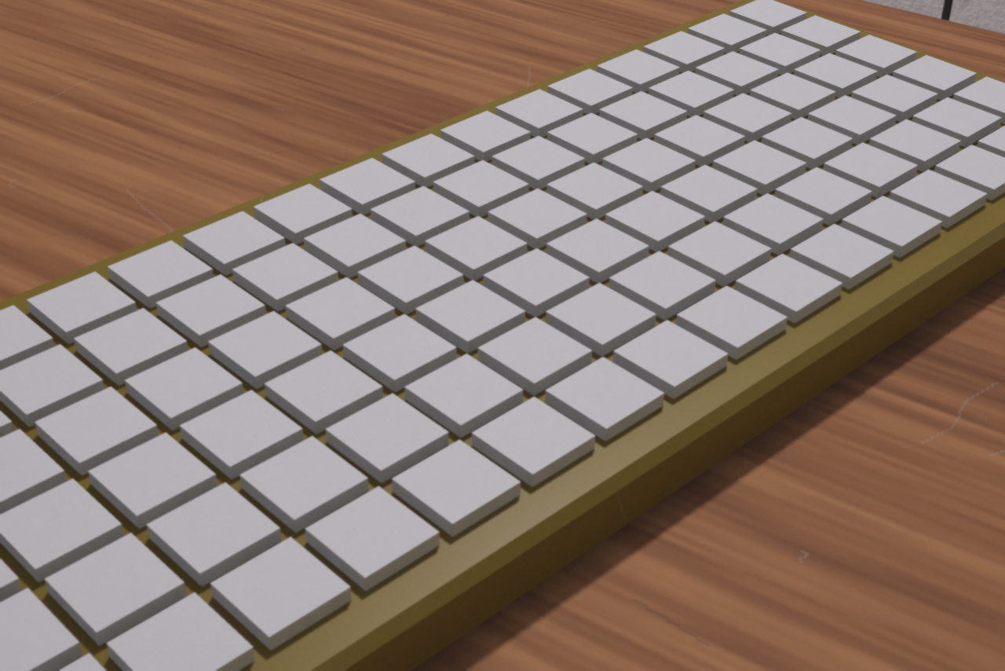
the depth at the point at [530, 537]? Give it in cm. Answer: 25.1
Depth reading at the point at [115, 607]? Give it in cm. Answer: 23.1
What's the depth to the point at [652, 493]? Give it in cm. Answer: 27.2
